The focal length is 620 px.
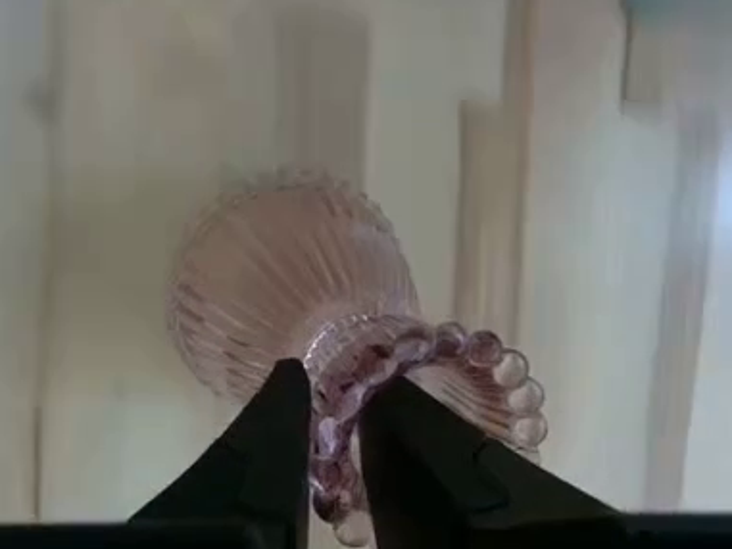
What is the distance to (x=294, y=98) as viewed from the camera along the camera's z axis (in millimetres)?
186

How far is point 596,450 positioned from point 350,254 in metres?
0.119

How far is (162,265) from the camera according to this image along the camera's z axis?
17.7 cm

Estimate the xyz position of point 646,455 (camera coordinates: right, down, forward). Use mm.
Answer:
(101, 66, 240)

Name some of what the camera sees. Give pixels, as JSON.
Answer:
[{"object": "pink ribbed glass candle holder", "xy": [279, 283]}]

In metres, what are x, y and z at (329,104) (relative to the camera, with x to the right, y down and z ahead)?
(-0.012, -0.051, 0.190)

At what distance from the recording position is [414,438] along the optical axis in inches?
3.10

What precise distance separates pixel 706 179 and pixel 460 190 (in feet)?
0.309

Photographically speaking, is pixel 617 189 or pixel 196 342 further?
pixel 617 189

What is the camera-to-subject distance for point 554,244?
0.219m

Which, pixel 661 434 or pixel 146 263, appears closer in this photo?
pixel 146 263

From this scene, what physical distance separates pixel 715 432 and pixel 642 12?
153mm

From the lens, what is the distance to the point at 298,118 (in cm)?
18.7

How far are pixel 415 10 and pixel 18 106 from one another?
0.392ft

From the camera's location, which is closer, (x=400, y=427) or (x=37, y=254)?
(x=400, y=427)

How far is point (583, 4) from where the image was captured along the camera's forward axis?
0.214m

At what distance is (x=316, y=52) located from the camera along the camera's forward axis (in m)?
0.187

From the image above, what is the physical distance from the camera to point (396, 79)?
0.196 meters
